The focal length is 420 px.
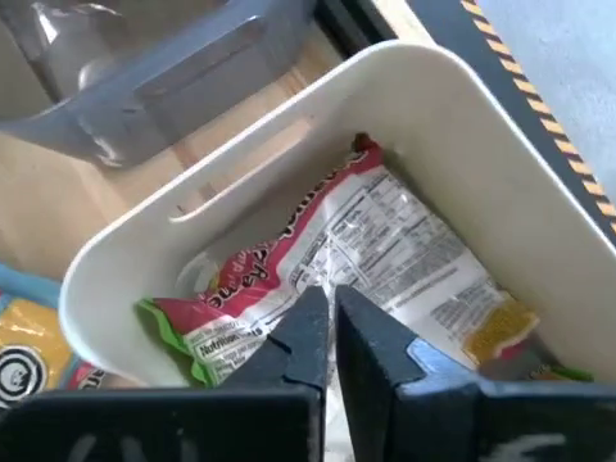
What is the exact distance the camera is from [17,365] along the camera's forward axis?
153 mm

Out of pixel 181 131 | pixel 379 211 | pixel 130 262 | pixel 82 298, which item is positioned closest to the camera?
pixel 82 298

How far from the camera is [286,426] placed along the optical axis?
1.39 inches

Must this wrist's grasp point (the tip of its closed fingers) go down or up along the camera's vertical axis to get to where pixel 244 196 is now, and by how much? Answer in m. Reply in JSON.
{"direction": "up", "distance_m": 0.032}

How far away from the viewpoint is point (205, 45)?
5.02 inches

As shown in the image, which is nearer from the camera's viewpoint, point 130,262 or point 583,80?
point 130,262

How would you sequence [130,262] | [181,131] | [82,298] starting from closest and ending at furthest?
[82,298] → [130,262] → [181,131]

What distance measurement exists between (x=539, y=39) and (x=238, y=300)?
1283 millimetres

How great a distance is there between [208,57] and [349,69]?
4.9cm

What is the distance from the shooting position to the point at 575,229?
0.12 meters

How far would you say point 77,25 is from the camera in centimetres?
20.2

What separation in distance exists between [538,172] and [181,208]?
0.477ft

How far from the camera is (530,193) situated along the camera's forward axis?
0.430ft

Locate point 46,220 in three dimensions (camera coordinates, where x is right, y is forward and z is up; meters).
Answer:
(-0.123, 0.190, 0.005)

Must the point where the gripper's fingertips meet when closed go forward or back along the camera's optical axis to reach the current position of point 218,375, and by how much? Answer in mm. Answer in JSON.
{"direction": "forward", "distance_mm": 40}

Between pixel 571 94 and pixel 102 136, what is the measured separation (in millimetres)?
1274

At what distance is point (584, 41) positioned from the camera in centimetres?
112.9

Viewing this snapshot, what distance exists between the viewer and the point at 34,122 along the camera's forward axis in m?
0.12

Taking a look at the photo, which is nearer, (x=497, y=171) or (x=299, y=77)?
(x=497, y=171)

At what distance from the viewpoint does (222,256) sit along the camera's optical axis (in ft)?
0.62

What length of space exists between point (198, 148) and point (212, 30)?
0.262ft

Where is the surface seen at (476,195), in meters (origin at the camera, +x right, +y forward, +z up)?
(0.062, 0.155, 0.013)

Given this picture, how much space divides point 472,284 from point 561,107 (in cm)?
116.8

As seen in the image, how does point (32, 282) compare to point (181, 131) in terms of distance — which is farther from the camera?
point (181, 131)

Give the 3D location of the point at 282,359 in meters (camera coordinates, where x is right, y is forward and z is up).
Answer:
(-0.004, 0.066, -0.020)

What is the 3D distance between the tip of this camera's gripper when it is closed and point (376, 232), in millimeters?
56

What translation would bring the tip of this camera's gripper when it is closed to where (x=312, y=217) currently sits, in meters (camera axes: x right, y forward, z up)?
(-0.005, 0.049, 0.024)
